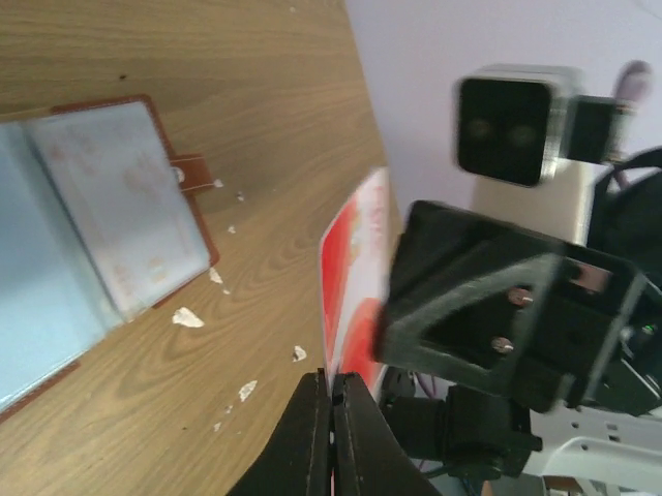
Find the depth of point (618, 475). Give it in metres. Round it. 0.34 metres.
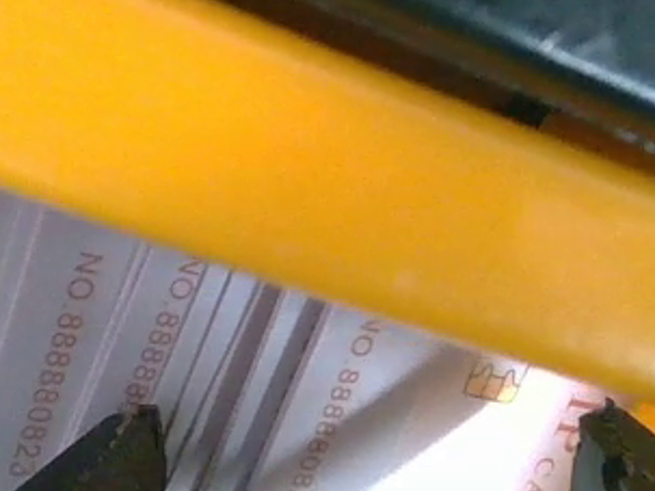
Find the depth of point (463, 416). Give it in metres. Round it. 0.11 metres.
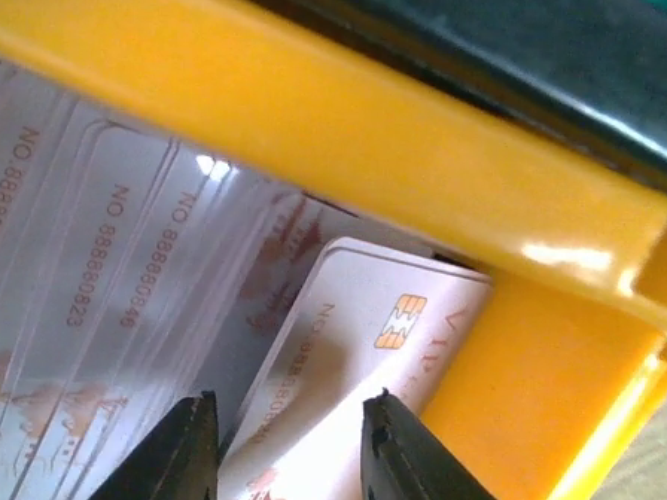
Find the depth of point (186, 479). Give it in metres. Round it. 0.07 metres.
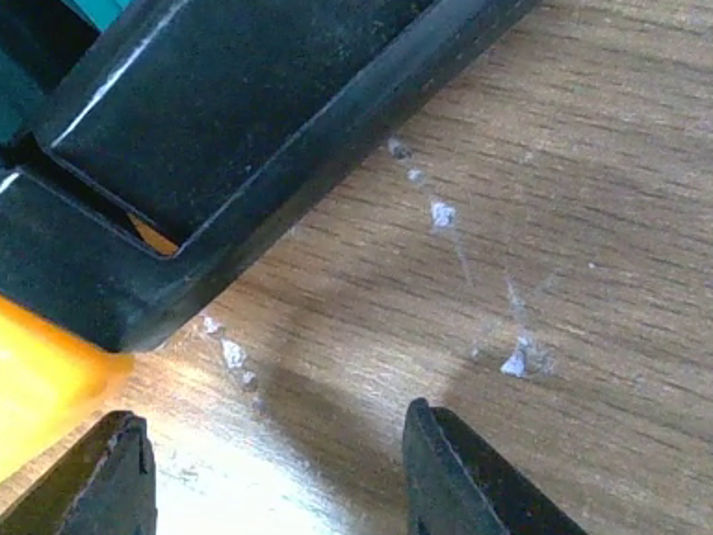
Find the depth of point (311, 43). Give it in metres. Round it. 0.07 metres.
